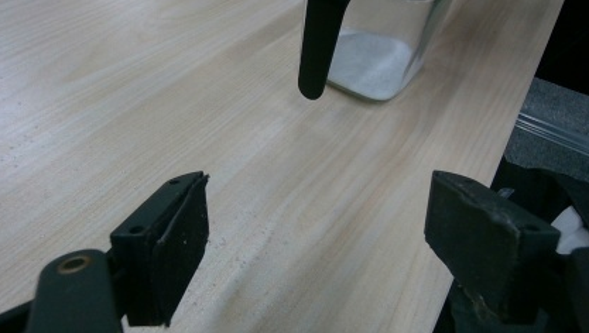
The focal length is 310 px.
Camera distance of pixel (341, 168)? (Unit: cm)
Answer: about 16.4 cm
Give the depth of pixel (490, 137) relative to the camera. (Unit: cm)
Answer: about 18.4 cm
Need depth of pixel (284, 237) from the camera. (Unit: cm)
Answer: about 13.8 cm
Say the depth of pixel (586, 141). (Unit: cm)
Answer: about 107.9 cm
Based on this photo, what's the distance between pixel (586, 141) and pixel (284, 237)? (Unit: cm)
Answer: about 140.5 cm
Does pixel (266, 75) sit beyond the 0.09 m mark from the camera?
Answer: yes
